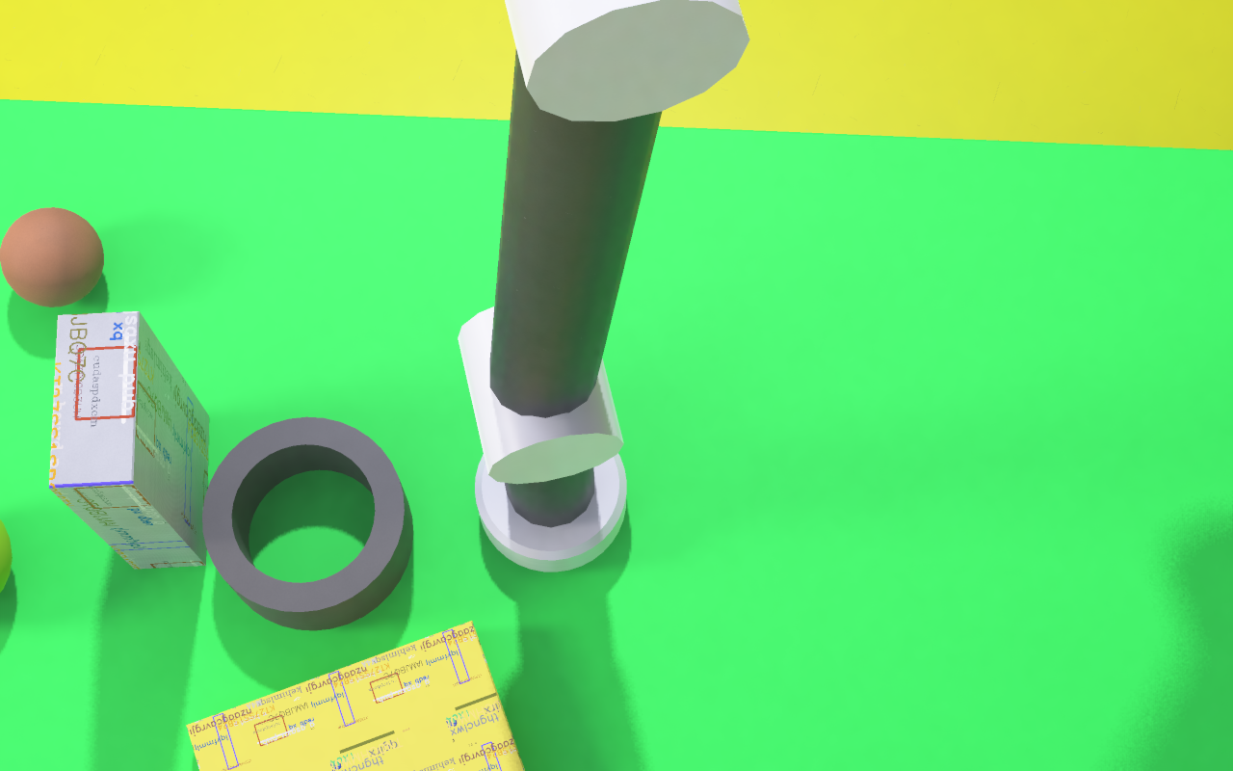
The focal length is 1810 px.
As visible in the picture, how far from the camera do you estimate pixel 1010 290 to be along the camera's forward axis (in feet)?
3.464

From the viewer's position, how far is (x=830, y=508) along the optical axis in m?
1.012

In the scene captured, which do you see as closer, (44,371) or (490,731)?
(490,731)

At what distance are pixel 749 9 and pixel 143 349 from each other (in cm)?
105.9

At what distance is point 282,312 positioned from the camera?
1.050 metres

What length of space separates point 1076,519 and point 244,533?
462mm

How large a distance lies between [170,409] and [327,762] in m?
0.200

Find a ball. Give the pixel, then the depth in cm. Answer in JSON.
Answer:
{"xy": [51, 256], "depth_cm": 100.3}

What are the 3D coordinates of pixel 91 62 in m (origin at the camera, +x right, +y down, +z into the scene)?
(-0.519, -0.319, 1.785)

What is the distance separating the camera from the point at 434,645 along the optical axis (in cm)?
96.0

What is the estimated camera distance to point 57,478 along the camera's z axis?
84.7cm

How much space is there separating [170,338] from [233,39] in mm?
823

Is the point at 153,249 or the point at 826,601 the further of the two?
the point at 153,249

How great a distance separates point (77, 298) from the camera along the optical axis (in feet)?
3.367

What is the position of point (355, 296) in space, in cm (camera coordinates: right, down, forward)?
(-15.2, -5.2, 105.3)

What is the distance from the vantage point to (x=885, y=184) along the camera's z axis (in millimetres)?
1078

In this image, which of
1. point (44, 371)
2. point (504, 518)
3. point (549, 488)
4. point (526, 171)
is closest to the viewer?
point (526, 171)

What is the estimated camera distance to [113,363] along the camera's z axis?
86.6cm
